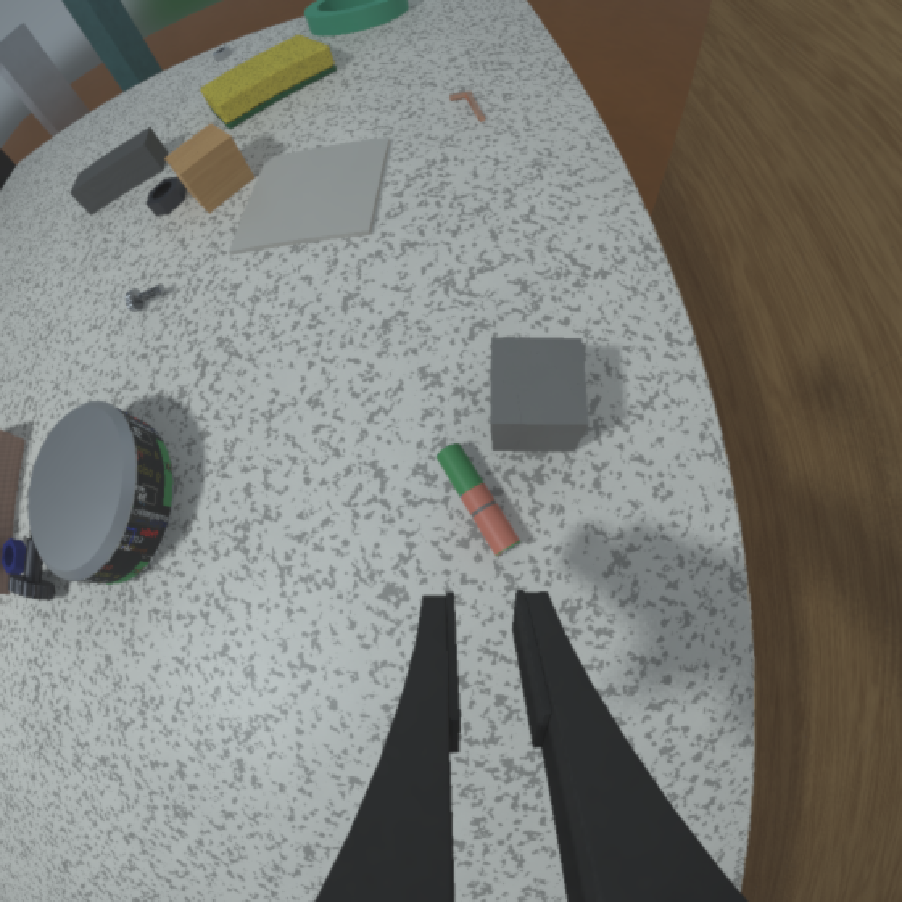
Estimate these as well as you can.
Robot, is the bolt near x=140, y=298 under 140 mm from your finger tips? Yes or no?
no

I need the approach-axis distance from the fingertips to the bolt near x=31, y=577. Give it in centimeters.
approx. 5.1 cm

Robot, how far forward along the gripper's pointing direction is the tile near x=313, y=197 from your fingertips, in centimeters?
approx. 18.6 cm

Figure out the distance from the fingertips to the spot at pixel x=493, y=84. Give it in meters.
approx. 0.328 m

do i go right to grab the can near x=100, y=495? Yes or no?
no

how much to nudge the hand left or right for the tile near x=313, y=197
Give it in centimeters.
left 8.1 cm

